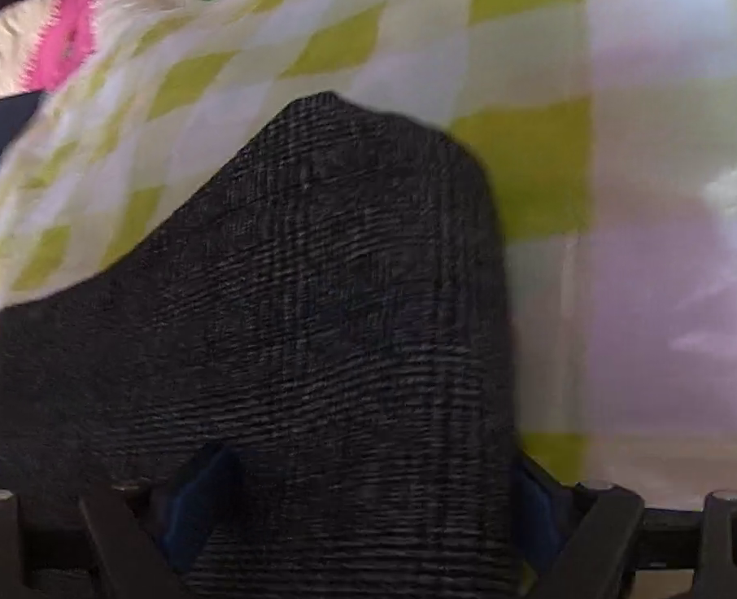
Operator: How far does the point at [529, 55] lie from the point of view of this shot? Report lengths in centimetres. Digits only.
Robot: 20.9
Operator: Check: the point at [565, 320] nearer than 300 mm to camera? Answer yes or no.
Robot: Yes
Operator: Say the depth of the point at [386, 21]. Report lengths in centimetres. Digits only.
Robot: 28.3
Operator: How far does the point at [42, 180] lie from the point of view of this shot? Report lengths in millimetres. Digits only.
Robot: 477
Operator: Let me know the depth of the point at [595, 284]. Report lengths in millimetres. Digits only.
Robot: 156
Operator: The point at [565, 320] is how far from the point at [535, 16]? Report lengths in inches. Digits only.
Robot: 5.3
